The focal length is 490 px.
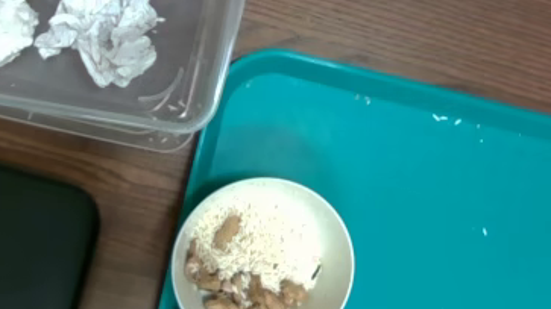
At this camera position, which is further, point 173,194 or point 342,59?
point 342,59

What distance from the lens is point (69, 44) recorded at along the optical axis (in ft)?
1.007

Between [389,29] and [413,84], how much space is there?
45 mm

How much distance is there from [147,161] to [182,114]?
43 millimetres

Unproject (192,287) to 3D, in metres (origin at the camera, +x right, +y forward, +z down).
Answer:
(-0.058, 0.335, 0.093)

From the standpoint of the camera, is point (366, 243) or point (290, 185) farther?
point (366, 243)

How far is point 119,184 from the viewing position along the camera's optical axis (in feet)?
1.134

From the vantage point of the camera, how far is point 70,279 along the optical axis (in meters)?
0.337

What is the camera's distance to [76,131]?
0.336 metres

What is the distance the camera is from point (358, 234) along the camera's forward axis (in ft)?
1.251

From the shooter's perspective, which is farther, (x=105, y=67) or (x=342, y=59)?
(x=342, y=59)

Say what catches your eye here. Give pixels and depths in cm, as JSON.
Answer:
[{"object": "bowl", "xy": [261, 267], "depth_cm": 34.1}]

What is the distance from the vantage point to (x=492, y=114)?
15.51 inches

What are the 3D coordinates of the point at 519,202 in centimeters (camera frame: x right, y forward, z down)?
(18.3, 40.7, 3.8)

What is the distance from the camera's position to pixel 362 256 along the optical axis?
38.2cm

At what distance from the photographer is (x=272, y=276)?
1.121 feet

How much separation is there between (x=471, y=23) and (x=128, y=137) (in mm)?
266

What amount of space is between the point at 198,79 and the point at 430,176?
18.8cm
